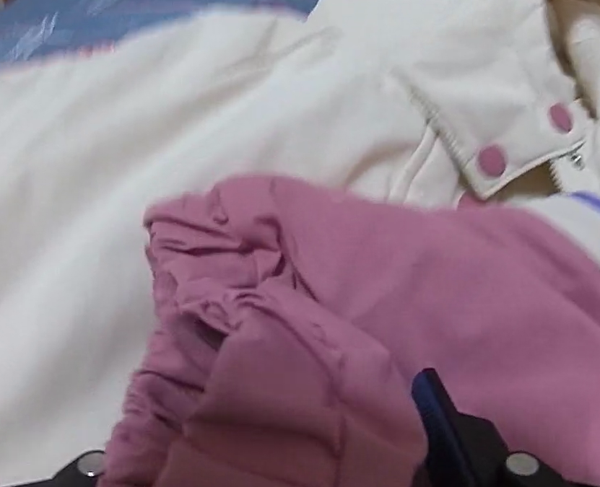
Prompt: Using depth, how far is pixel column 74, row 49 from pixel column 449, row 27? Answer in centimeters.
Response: Around 28.0 centimeters

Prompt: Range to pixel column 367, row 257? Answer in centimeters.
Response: Around 11.9 centimeters

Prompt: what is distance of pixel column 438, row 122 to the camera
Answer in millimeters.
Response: Around 189 millimeters

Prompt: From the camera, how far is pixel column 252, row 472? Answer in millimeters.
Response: Around 70 millimeters

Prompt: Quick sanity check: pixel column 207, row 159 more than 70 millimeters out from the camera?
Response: Yes

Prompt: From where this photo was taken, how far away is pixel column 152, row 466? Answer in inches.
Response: Around 2.9 inches

